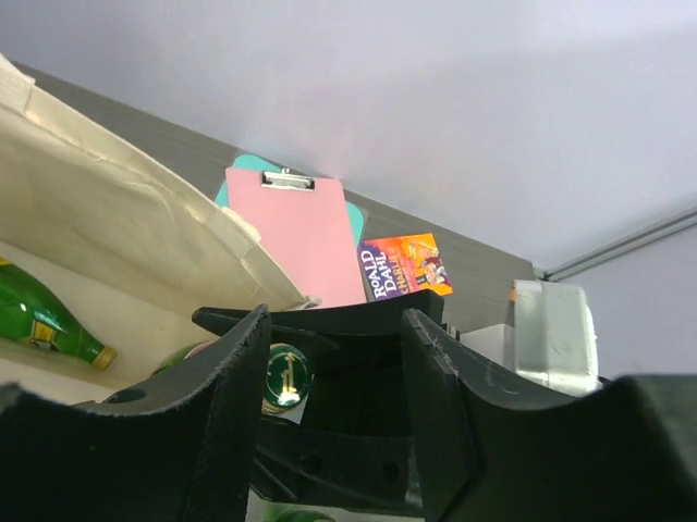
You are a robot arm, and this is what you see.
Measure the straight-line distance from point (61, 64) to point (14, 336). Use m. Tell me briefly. About 0.390 metres.
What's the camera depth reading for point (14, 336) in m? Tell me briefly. About 0.437 metres.
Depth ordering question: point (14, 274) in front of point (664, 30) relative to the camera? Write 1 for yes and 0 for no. 1
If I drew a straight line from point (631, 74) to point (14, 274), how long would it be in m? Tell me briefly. roughly 0.800 metres
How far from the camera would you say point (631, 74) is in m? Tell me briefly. 0.581 metres.
